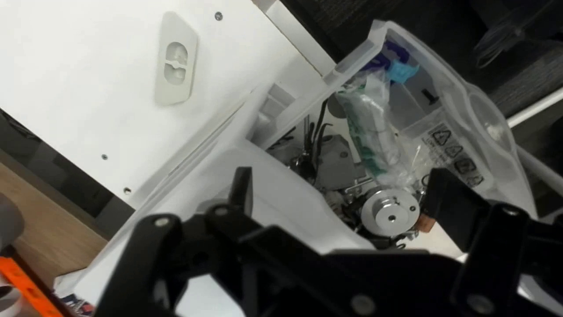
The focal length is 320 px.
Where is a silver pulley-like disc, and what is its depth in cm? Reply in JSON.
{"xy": [391, 212], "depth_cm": 23.9}
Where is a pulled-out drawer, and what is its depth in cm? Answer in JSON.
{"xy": [466, 105], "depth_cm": 17.6}
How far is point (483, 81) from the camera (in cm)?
105.7
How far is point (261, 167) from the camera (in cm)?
18.7
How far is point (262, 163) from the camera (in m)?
0.185
